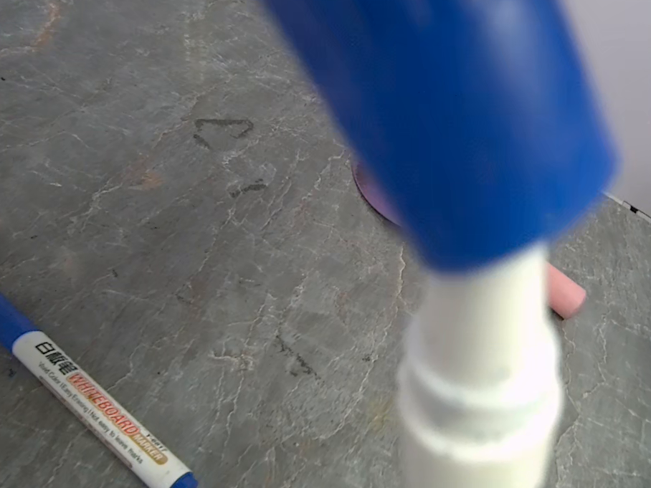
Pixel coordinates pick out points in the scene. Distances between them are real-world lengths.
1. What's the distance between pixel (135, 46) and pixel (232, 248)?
21.9 centimeters
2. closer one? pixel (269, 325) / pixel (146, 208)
pixel (269, 325)
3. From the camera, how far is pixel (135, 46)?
46.1 centimeters
